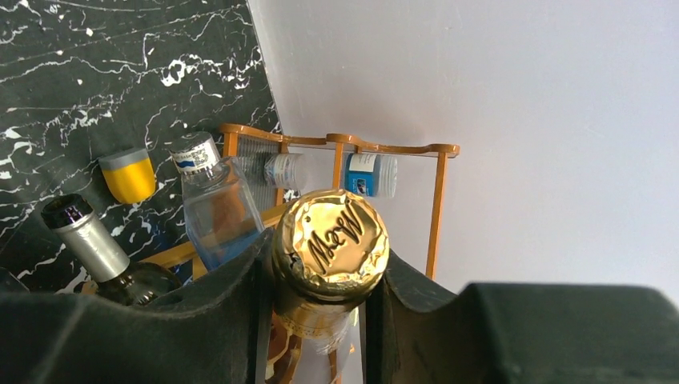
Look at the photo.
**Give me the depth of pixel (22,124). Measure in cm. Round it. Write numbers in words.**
twenty-nine centimetres

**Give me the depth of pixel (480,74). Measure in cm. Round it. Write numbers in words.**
forty-nine centimetres

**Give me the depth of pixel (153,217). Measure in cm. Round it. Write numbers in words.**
forty-one centimetres

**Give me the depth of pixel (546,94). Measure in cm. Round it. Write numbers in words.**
forty-eight centimetres

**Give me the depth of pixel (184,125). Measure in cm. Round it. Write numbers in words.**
forty-four centimetres

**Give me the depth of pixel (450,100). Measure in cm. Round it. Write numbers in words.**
fifty-three centimetres

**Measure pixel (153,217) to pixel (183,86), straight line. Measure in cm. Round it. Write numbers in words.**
seventeen centimetres

